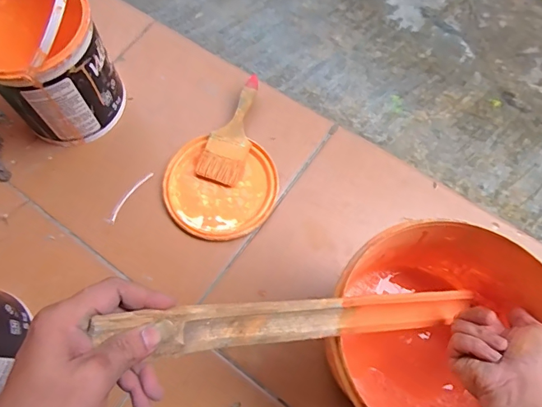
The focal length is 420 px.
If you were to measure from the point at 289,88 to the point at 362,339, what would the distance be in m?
0.428

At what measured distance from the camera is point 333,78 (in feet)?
2.515

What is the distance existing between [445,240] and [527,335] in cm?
11.6

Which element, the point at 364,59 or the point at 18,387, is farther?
the point at 364,59

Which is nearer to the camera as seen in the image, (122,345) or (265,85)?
(122,345)

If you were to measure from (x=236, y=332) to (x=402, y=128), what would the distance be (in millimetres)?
524

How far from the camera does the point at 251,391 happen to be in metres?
0.546

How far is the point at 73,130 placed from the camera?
25.34 inches

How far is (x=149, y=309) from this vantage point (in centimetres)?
27.2

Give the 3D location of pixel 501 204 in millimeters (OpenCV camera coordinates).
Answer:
(343, 2, 667)

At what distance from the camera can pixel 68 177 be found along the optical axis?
0.669m

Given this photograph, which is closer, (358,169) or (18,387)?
(18,387)

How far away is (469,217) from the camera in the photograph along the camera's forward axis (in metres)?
0.644

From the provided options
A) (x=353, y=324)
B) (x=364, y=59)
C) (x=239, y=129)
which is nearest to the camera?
(x=353, y=324)

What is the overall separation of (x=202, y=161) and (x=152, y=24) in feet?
1.064

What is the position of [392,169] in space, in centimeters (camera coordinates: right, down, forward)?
(18.6, -5.2, 67.6)

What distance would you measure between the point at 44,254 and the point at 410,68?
0.715 metres

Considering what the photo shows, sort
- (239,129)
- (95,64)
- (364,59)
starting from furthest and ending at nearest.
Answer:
(364,59) > (239,129) > (95,64)

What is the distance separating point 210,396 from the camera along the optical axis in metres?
0.542

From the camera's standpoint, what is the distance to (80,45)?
556 millimetres

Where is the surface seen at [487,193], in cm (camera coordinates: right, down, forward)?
(32.7, -1.5, 67.5)

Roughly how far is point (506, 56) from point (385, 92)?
314 mm

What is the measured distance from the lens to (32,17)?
0.639 meters
